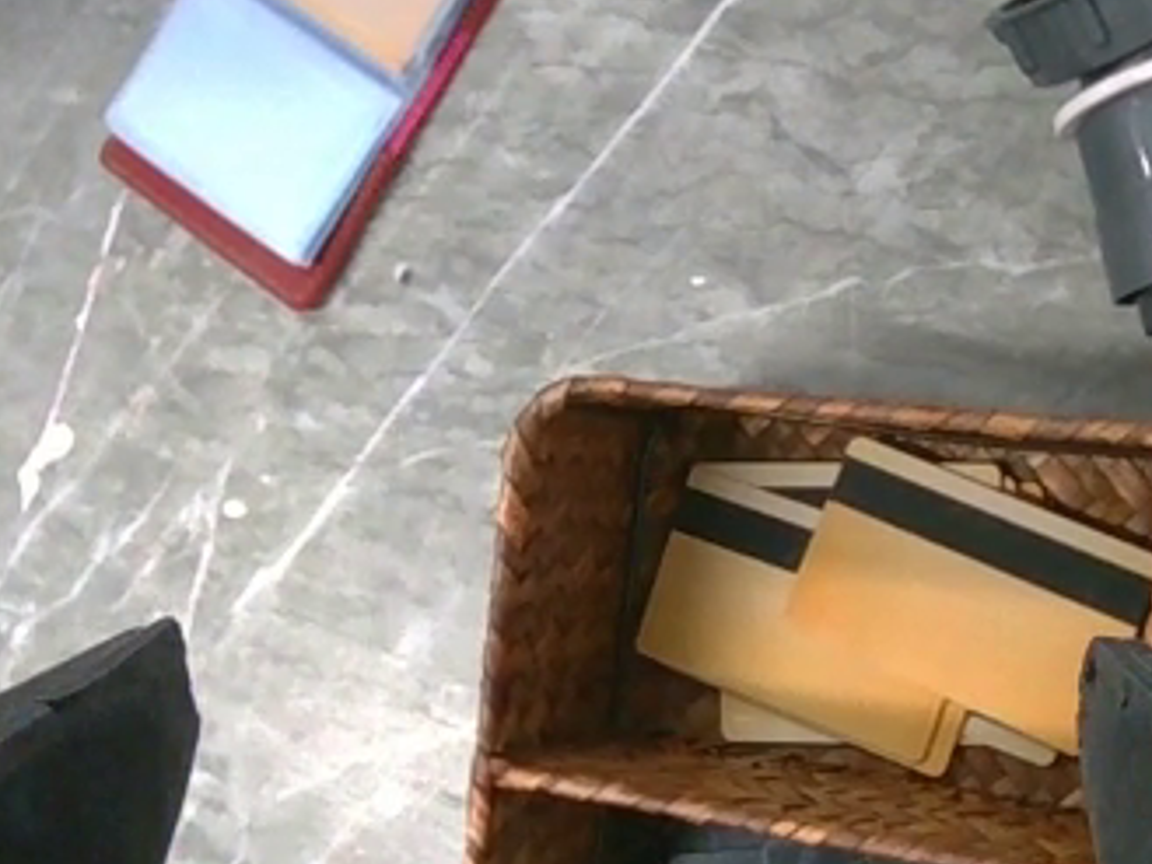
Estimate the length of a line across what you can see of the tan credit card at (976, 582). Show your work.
Actual size: about 5.3 cm
Edge pixels: (933, 689), (1011, 498)
Size in pixels = sqrt((1011 - 933)^2 + (689 - 498)^2) = 206 px
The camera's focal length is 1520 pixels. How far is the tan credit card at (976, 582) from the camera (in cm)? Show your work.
Distance from the camera = focal length * actual size / size in pixels = 1520 * 5.3 / 206 = 39.1 cm
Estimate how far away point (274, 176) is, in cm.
47.5
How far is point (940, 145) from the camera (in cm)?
40.9
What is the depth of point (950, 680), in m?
0.392
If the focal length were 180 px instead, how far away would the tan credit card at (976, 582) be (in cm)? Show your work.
Distance from the camera = focal length * actual size / size in pixels = 180 * 5.3 / 206 = 4.6 cm
